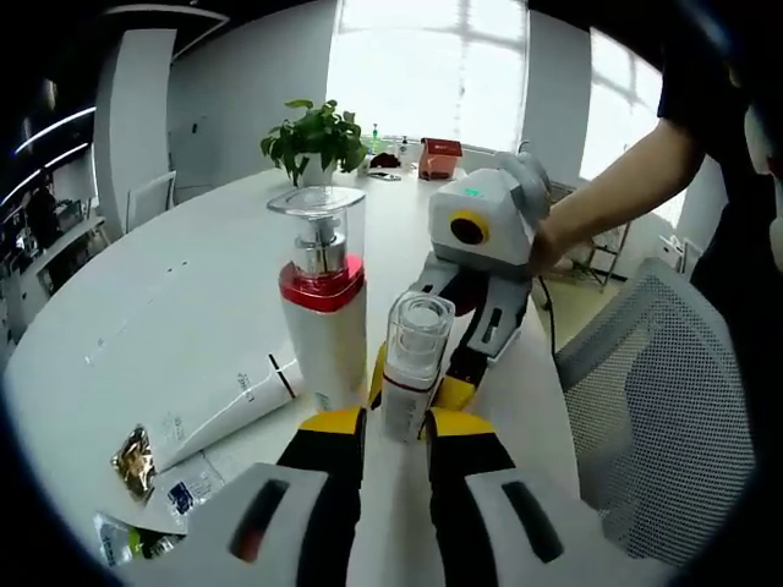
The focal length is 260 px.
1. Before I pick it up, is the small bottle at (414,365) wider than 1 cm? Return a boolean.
true
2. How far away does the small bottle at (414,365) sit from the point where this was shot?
4.7 in
